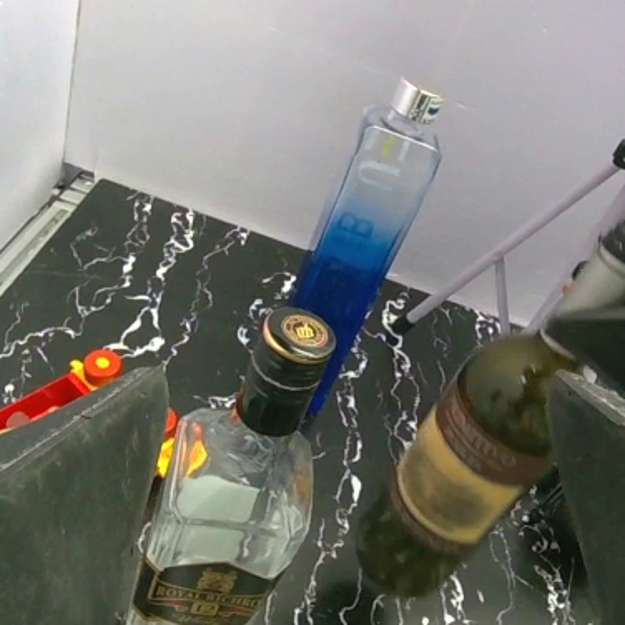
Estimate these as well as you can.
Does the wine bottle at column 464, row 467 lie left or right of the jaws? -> right
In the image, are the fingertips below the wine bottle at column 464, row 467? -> no
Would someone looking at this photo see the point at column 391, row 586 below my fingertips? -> yes
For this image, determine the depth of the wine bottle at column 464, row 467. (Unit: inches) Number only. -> 13.8
